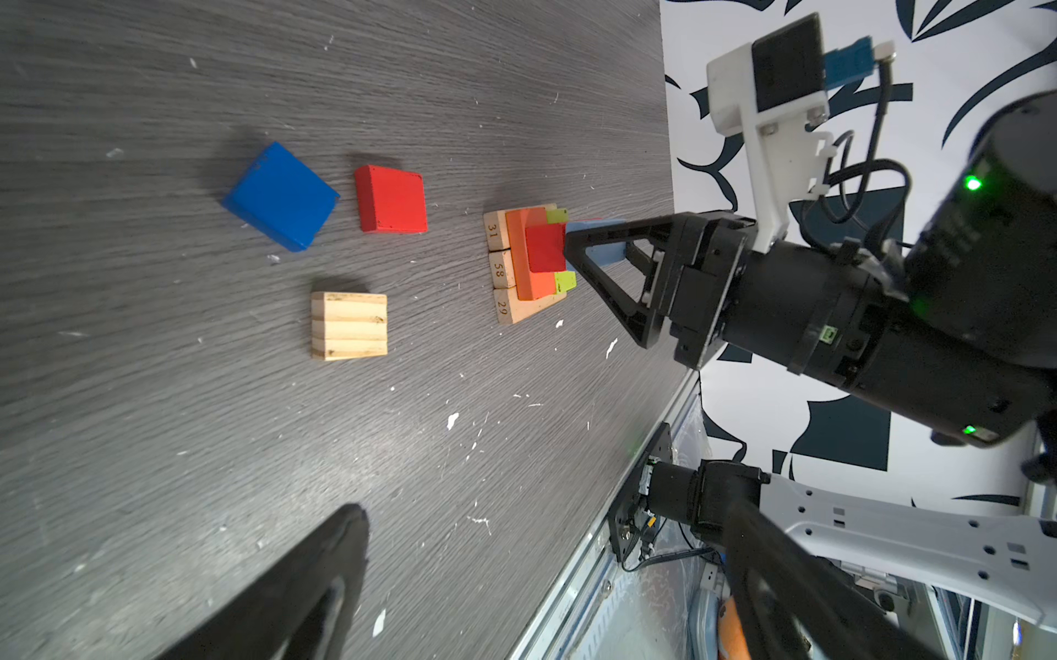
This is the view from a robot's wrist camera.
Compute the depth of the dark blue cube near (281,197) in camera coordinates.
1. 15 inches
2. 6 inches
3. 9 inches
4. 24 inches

2. 6 inches

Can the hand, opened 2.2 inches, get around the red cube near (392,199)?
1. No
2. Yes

2. Yes

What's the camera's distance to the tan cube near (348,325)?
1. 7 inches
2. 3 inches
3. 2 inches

1. 7 inches

